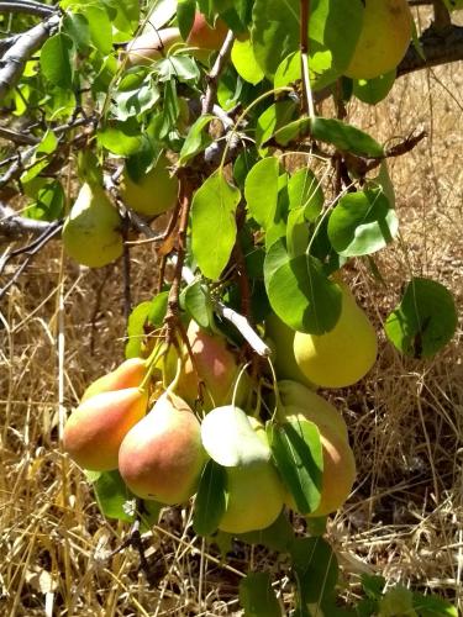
| camera range to the green leaf at (214, 223) | 3.7 feet |
| estimated depth of the cluster of pear at (224, 421) | 3.5 feet |
| viewer distance to the pear at (163, 453) | 3.5 feet |
